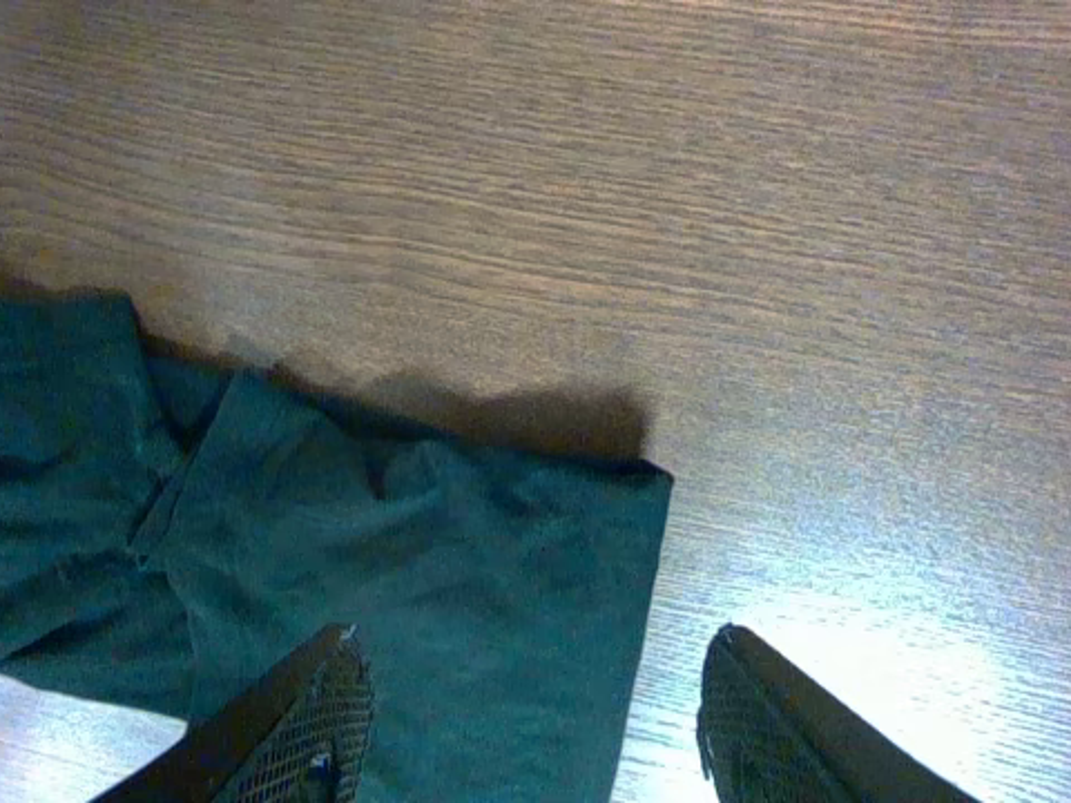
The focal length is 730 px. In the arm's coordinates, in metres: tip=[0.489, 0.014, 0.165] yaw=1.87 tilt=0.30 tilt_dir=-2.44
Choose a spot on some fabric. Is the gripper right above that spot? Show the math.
Fabric: at (117, 514)
Where the gripper would land: (593, 424)
Offset right in the image ≈ -0.179 m
Offset up in the image ≈ -0.037 m
Image right, in the arm's axes = (cos(yaw), sin(yaw)) = (cos(1.87), sin(1.87)) = (-0.295, 0.956)
Image up, in the arm's axes = (-sin(yaw), cos(yaw)) = (-0.956, -0.295)
Move = offset right · image right + offset up · image up = -0.179 · (-0.295, 0.956) + (-0.037) · (-0.956, -0.295) = (0.088, -0.160) m
New position = tip + move = (0.489, 0.014) + (0.088, -0.160) = (0.577, -0.146) m
Distance to move = √(0.088² + (-0.160)²) = 0.183 m
Lined up (within 0.02 m)? 0.183 ≥ 0.02, so no
